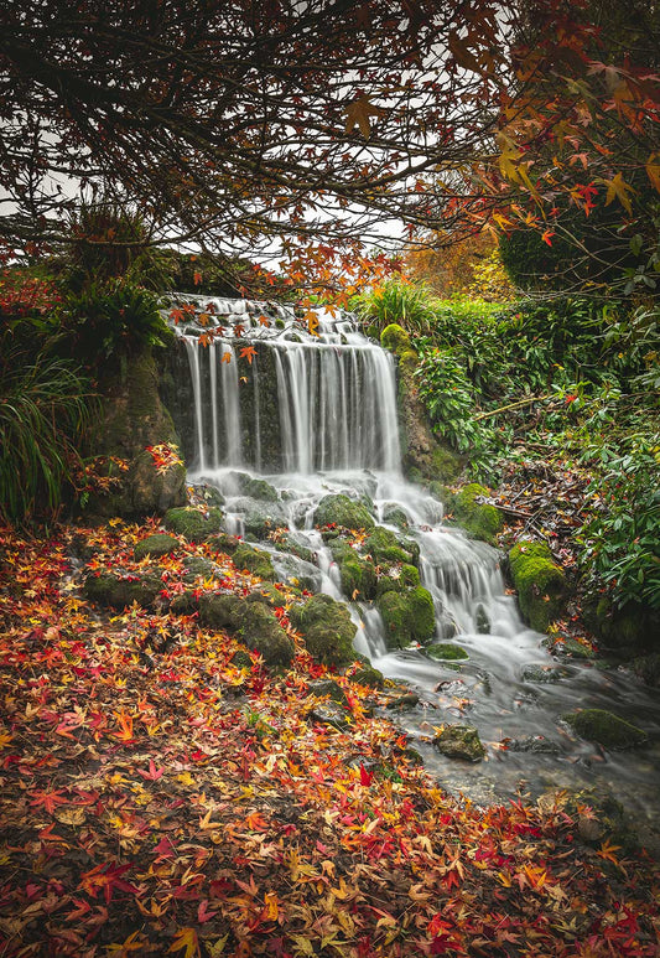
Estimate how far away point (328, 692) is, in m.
3.994
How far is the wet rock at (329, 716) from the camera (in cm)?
371.9
